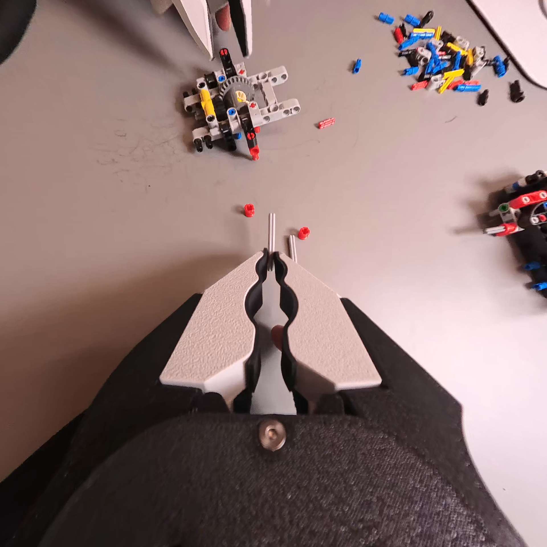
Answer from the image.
The spot at (352, 413) or the thin grey axle at (271, 234), which one's closer? Answer: spot at (352, 413)
The spot at (146, 76): less than 80 mm from camera? True or false? Answer: False.
Of the spot at (385, 422) and the spot at (335, 126), which one is farther from the camera? Answer: spot at (335, 126)
For the spot at (479, 167) and the spot at (43, 174), which is farther from the camera? Answer: spot at (479, 167)
For the log: distance between the spot at (335, 126) and the thin grey axle at (271, 234) in millimeters? Number only. Answer: 129
how far the spot at (43, 174) from the spot at (541, 524)
Answer in millimeters. Number only. Answer: 412
What depth does the camera see the spot at (541, 524) at in millimeters? Number only. Answer: 143
Any idea how far the spot at (385, 422) is from the spot at (352, 413) in millimeters? Number only. Answer: 8
